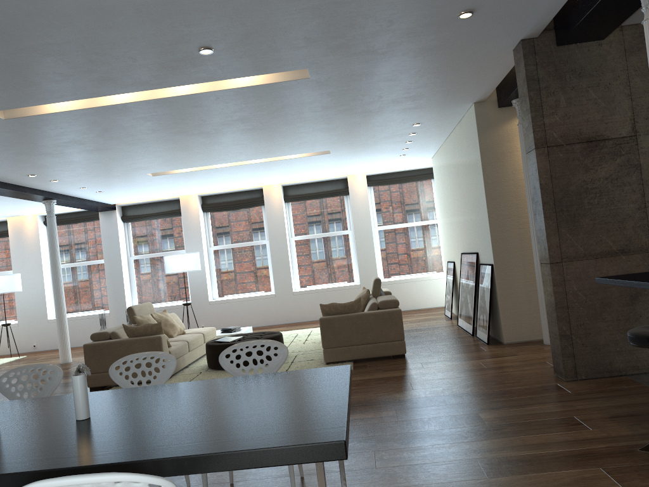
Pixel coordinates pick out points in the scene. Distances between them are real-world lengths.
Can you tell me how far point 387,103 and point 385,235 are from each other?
5.99 metres

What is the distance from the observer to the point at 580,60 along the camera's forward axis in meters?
4.88

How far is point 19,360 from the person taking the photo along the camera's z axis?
11.1 m

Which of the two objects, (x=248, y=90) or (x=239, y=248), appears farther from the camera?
(x=239, y=248)

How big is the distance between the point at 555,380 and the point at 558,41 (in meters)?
2.94

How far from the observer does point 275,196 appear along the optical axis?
1213 centimetres

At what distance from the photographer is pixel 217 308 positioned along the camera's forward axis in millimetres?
12156

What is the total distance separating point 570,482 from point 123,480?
2411 millimetres

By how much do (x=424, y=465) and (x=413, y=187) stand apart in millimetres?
9430

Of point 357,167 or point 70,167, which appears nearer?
point 70,167

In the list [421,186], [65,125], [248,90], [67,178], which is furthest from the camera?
[421,186]

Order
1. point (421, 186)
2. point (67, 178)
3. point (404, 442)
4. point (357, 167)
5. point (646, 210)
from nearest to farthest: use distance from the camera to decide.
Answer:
1. point (404, 442)
2. point (646, 210)
3. point (67, 178)
4. point (357, 167)
5. point (421, 186)

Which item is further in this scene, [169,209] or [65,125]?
[169,209]

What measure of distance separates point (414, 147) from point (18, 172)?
6.09 metres

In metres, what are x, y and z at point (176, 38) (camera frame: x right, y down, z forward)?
(-1.07, -1.48, 4.06)

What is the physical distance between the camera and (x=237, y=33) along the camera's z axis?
13.5ft

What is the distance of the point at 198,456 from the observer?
1737 millimetres

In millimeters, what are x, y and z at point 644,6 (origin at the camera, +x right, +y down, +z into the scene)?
(2113, -1568, 3713)

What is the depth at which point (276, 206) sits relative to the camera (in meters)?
12.1

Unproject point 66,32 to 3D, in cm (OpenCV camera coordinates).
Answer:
(-173, -141, 377)

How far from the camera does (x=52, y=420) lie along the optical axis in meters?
2.43

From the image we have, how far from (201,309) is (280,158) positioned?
4492mm

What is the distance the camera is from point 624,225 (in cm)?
483
